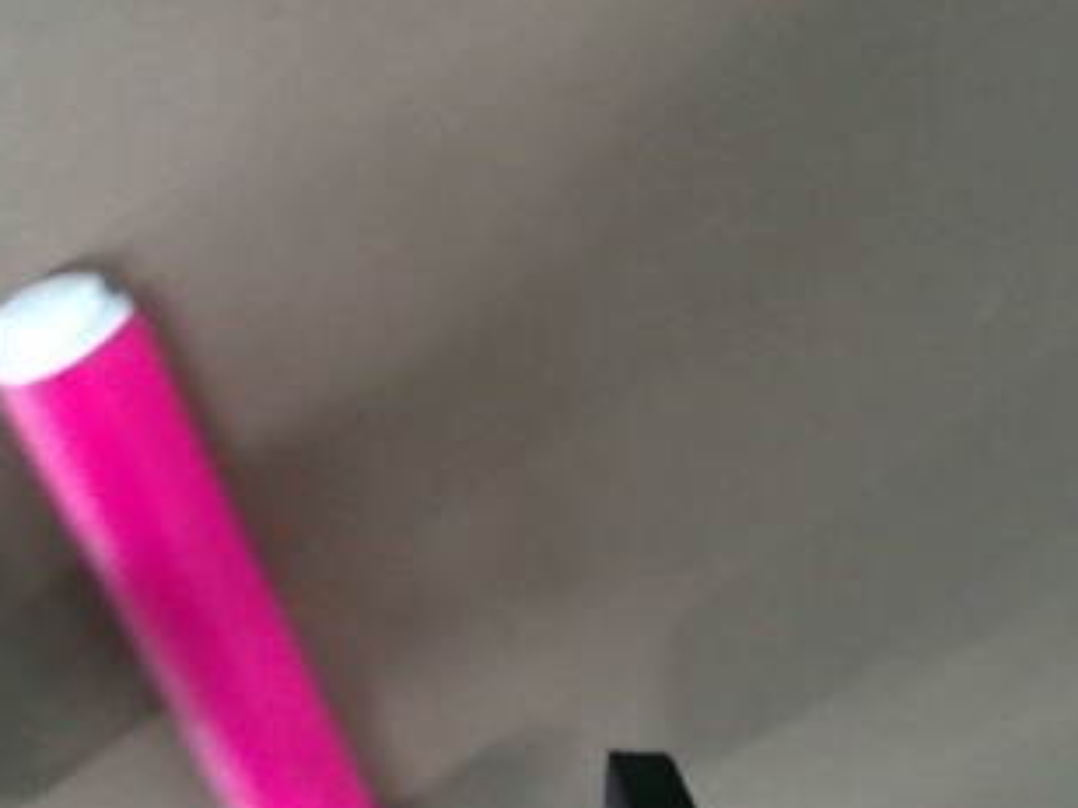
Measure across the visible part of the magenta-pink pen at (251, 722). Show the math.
True span: about 1.6 cm
Endpoints: (193, 752), (315, 691)
Span in pixels = sqrt((315 - 193)^2 + (752 - 691)^2) = 136 px
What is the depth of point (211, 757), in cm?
15.6
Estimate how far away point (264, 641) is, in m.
0.15
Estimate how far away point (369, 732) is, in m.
0.16
